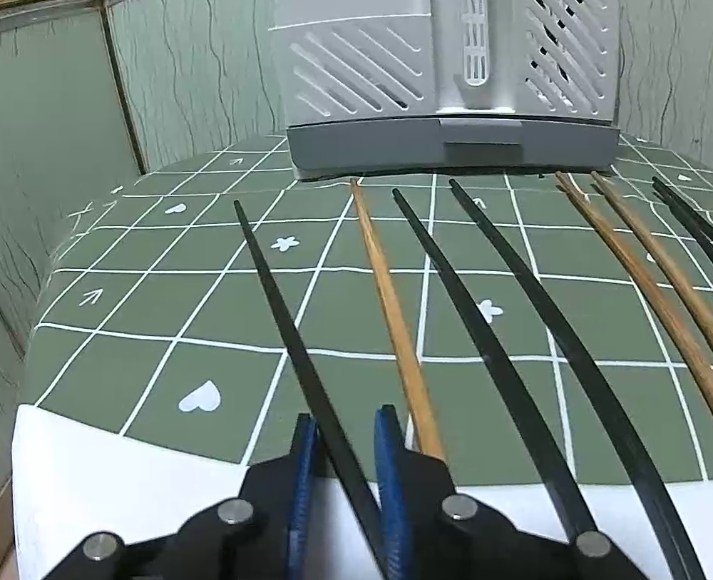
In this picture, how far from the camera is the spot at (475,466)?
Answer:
11.3 cm
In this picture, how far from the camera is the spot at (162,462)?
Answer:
12.1 cm
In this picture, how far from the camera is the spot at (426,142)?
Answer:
27.6 cm
